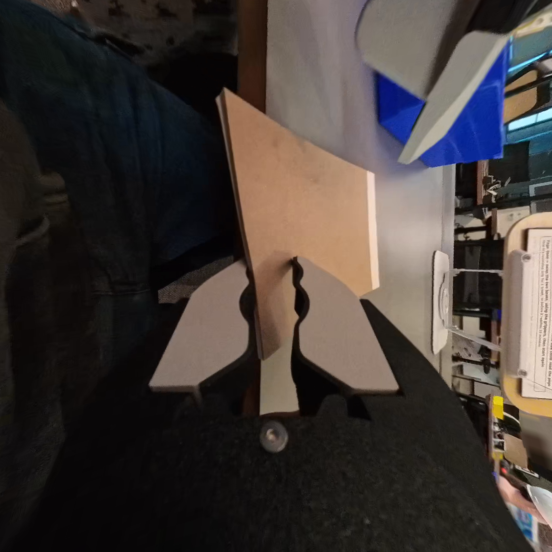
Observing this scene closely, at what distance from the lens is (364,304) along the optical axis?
0.299 ft

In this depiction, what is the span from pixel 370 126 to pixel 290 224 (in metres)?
0.202

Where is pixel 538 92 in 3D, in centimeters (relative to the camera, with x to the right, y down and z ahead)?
(204.4, -142.5, 180.0)

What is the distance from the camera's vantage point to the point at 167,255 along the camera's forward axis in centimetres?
28.6

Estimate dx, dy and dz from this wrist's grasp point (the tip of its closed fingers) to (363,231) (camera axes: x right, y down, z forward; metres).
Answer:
(0.088, -0.034, 0.087)

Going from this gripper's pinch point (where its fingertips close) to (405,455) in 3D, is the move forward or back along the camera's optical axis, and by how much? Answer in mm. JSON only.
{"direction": "back", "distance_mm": 97}

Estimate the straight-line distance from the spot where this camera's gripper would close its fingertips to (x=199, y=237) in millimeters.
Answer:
205

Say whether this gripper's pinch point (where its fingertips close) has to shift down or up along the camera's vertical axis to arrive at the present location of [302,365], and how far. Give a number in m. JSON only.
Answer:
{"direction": "down", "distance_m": 0.037}

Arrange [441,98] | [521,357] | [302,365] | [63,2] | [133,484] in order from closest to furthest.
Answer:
[133,484] < [302,365] < [441,98] < [521,357] < [63,2]

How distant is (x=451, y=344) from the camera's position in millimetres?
663

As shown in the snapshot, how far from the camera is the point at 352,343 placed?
0.075 m

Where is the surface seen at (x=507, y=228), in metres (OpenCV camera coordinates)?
(3.871, -0.786, 3.871)

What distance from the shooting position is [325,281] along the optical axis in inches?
4.08

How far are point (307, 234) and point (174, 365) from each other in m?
0.117

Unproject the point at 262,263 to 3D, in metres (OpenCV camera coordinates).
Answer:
(-0.007, -0.007, 0.124)

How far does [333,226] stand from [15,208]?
18.7 cm

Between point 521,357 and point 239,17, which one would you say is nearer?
point 239,17

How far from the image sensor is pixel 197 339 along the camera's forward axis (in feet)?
0.249

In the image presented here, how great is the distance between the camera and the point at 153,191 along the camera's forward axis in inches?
9.22

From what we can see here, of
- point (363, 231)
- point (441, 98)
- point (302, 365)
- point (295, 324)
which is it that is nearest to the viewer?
point (302, 365)

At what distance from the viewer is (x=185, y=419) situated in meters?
0.058

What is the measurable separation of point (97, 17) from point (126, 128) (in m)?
0.416

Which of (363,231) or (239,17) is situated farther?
(363,231)

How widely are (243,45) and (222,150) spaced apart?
6.18 inches

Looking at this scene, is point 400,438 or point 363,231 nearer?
point 400,438

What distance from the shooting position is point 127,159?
208 mm

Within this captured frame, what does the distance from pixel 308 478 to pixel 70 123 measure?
0.847 ft
